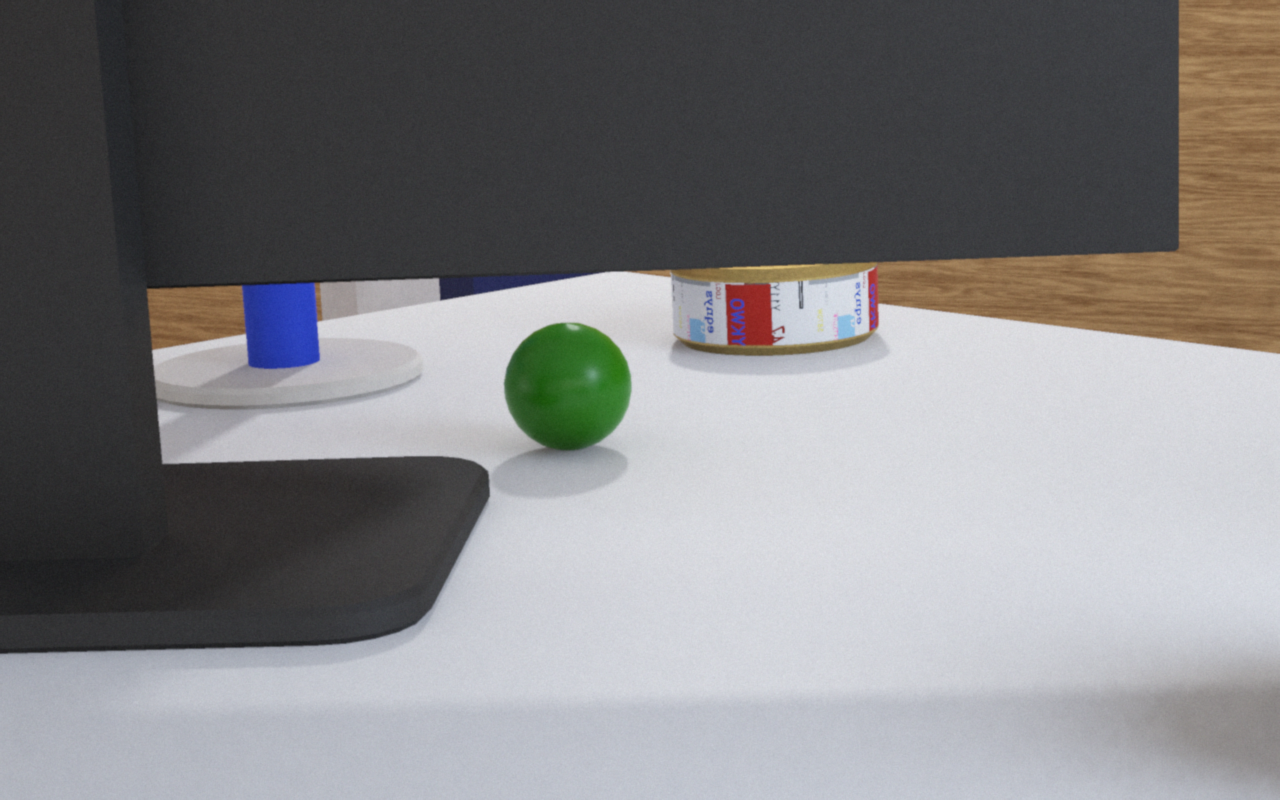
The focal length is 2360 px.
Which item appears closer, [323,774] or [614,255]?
[323,774]

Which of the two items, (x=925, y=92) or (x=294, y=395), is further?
(x=294, y=395)

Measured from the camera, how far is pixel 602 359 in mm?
771

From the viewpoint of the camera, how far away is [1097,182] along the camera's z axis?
62.9 centimetres

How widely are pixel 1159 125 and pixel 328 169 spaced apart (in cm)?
22.3

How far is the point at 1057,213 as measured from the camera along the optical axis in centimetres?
63.2

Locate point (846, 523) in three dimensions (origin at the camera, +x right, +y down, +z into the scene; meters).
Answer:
(0.059, 0.036, 0.679)

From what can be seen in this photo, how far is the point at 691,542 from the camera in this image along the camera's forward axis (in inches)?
26.24

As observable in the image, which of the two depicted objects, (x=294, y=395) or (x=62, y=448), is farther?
(x=294, y=395)

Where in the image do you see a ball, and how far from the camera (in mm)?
[567, 386], 766 mm

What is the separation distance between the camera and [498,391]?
89.5cm

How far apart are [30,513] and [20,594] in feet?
0.121

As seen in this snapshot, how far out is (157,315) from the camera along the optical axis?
15.149ft

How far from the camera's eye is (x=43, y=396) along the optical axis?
632mm

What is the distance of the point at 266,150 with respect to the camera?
64.2 cm

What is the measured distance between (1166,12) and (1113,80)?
0.022 meters

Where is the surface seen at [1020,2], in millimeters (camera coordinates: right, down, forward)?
(100, -105, 621)

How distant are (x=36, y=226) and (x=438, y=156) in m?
0.108
